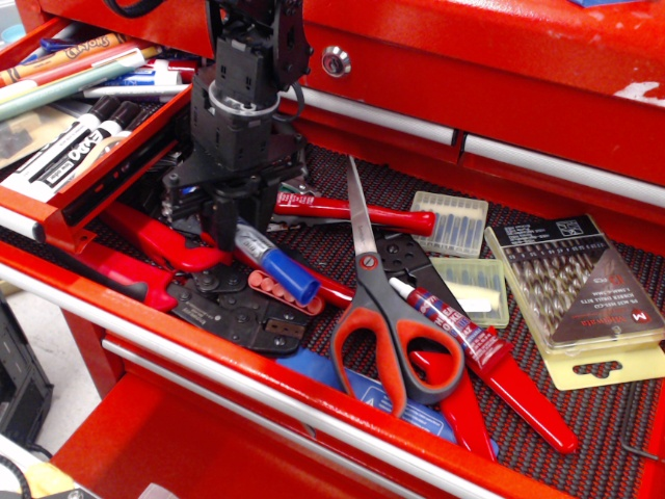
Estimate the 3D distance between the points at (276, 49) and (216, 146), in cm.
8.0
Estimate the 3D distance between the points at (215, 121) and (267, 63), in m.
0.051
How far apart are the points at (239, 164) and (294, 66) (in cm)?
6.7
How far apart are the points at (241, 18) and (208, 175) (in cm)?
9.0
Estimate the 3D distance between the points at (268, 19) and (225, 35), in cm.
3.1
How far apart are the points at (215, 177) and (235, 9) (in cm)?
10.5
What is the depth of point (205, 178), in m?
0.368
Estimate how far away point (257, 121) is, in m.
0.361
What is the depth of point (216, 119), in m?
0.364
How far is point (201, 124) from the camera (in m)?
0.380
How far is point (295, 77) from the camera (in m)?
0.355
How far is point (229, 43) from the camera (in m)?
0.329
